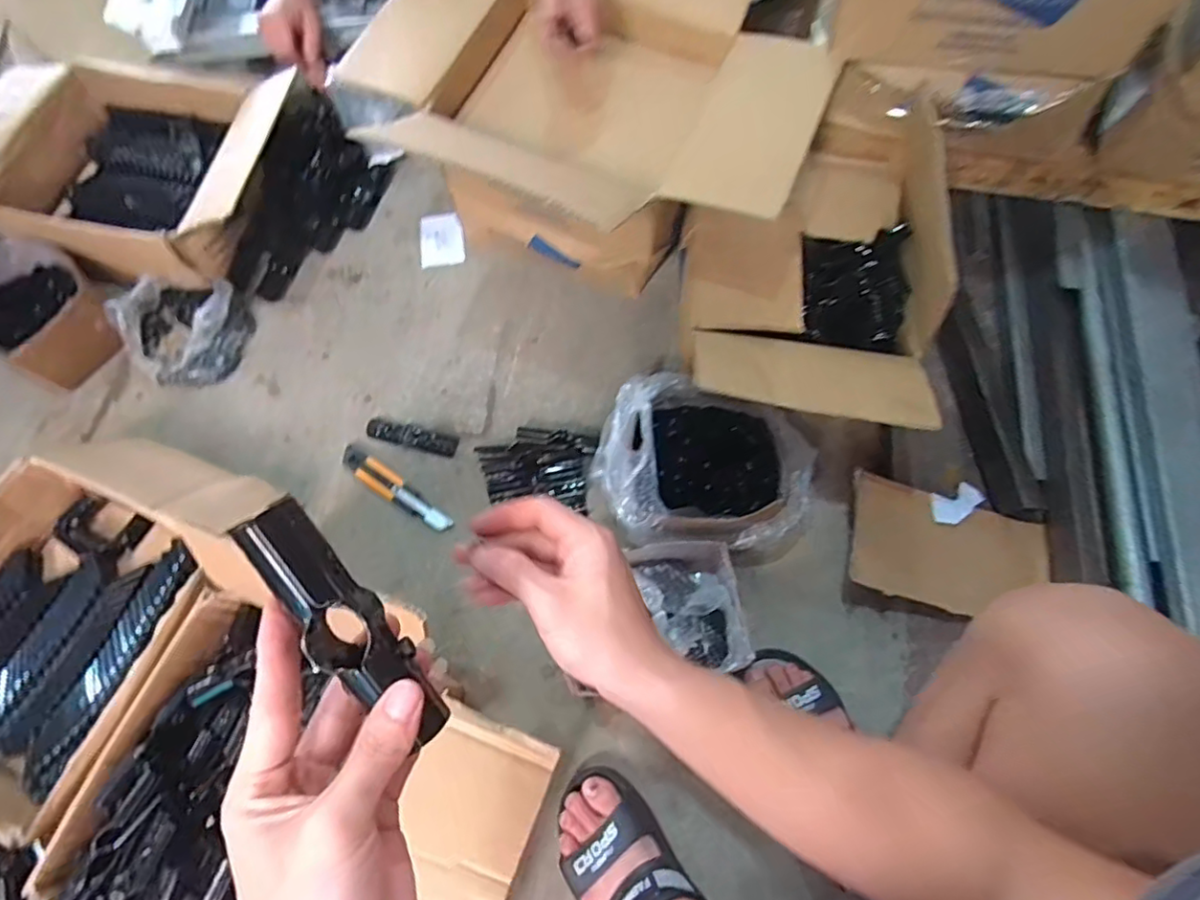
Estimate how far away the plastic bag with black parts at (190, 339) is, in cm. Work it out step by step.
Opposite edges: (108, 317), (255, 318)
Real size ≈ 22.0 cm
Size in the image = √((255 − 108)² + (318 − 317)²) = 147 px
Focal length ≈ 610 px
Depth = focal length × real size ÷ size in the image = 610 × 22.0 ÷ 147 = 91.3 cm
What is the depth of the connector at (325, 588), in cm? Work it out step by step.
Opposite edges: (259, 514), (427, 744)
Real size ≈ 13.5 cm
Size in the image = √((427 − 259)² + (744 − 514)²) = 285 px
Depth = focal length × real size ÷ size in the image = 610 × 13.5 ÷ 285 = 28.9 cm
